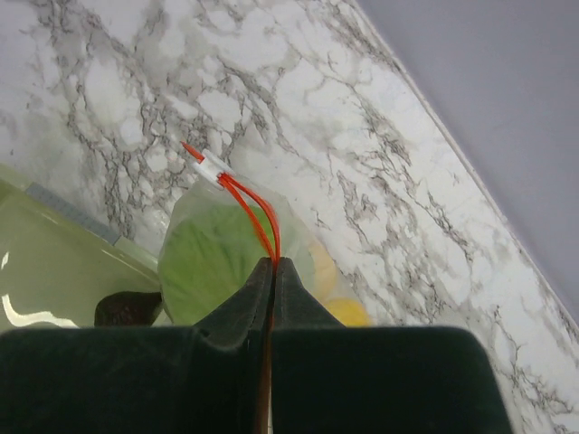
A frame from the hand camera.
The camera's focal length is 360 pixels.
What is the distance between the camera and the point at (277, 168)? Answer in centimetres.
Approximately 41.4cm
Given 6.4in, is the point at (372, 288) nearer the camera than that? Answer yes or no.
No
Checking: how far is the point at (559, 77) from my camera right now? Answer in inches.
Approximately 13.6in
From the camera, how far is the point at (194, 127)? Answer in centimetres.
Approximately 40.4cm
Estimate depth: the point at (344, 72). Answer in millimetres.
Approximately 469mm
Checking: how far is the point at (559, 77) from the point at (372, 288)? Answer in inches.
Approximately 11.2in
